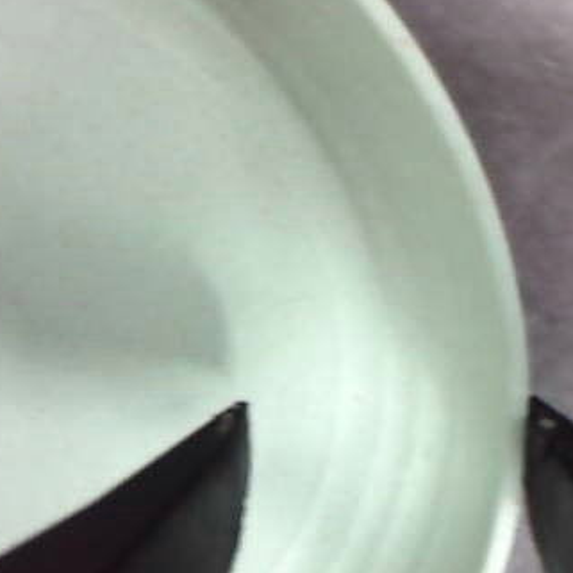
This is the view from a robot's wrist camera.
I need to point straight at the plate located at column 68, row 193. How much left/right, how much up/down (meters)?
Left by 0.058 m; up by 0.032 m.

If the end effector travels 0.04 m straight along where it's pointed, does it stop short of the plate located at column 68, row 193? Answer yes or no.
No.

